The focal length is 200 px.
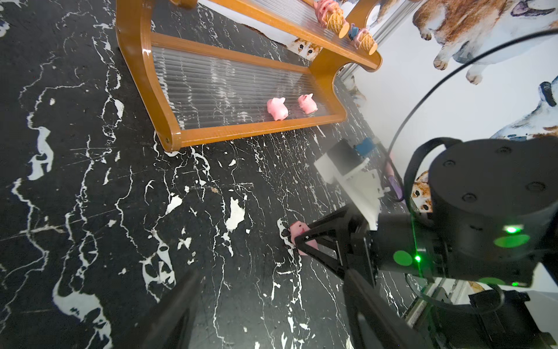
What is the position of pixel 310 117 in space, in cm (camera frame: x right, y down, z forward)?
(8.6, -11.5, 45.3)

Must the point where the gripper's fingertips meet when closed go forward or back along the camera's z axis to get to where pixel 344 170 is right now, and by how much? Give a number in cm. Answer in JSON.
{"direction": "forward", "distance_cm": 10.3}

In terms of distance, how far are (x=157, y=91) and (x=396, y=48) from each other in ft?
2.770

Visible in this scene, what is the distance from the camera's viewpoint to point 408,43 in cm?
69.3

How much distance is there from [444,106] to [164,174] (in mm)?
804

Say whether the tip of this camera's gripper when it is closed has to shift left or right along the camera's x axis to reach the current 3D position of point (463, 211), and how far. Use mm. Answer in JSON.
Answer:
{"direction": "right", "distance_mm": 104}

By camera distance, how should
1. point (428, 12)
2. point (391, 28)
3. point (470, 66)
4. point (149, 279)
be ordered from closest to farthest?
point (149, 279), point (470, 66), point (428, 12), point (391, 28)

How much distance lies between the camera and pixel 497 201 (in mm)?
100

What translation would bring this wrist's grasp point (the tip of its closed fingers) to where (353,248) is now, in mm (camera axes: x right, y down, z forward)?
(75, 17, 86)

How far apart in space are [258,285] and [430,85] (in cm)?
78.9

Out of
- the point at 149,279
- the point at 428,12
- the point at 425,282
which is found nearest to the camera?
the point at 149,279

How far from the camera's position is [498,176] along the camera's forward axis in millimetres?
106

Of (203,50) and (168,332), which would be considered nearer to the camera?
(168,332)

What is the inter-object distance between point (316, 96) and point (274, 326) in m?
0.514

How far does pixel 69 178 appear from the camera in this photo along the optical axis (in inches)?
6.91

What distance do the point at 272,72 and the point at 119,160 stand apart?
38.4 centimetres

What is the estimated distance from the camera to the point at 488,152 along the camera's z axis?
0.116m

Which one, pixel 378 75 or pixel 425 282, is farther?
pixel 378 75

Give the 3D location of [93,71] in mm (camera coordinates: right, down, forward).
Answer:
(-216, -112, 235)

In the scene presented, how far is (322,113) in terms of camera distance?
0.537 meters

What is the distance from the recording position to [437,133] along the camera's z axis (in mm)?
634

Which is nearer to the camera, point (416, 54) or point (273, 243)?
point (273, 243)

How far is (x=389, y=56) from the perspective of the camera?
741mm

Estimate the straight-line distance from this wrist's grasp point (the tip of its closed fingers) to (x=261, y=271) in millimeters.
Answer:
157

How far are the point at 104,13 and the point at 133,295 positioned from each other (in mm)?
358

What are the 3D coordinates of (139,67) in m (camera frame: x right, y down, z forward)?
(-0.162, -0.116, 0.236)

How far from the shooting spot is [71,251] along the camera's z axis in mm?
156
